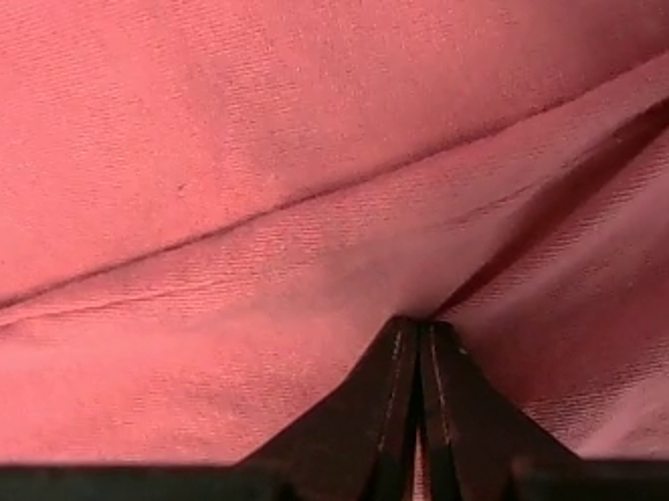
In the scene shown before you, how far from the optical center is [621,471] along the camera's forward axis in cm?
3.2

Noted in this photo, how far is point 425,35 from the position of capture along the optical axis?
115 millimetres

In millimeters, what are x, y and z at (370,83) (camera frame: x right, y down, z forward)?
(6, -25, 121)

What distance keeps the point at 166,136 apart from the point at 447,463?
0.245 feet

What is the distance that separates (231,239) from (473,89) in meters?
0.05

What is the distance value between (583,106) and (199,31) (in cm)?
5.8

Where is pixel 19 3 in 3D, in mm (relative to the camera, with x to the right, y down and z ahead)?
(-47, -37, 122)

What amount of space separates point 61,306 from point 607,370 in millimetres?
99

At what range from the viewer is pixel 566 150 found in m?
0.12

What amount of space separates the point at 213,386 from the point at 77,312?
2.9cm

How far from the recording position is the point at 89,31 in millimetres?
123

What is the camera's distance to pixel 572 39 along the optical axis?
0.368ft

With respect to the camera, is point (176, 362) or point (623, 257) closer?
point (623, 257)

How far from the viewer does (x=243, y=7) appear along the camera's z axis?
0.12 meters

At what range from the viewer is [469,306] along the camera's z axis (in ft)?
0.44

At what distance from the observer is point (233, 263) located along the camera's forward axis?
0.14 m

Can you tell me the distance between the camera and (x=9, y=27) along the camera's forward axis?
12.5 cm

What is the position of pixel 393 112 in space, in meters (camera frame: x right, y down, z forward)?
(0.009, -0.021, 0.123)

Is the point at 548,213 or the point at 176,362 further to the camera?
the point at 176,362

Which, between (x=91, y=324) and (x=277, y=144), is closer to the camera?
(x=277, y=144)

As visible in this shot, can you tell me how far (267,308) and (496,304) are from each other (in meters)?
0.04
